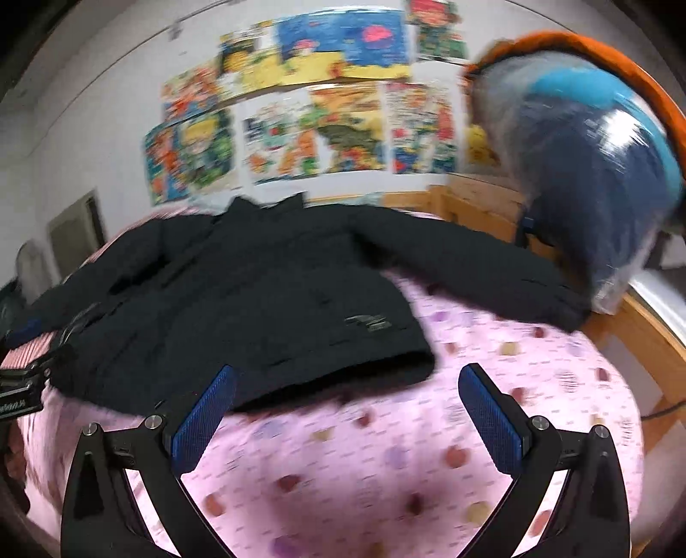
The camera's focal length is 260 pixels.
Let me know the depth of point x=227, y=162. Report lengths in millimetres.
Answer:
924
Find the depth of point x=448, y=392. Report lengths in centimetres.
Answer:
19.5
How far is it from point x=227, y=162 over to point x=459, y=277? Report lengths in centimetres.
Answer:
102.3
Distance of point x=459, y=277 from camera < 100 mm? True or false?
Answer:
false
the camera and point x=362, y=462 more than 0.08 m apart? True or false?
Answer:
true
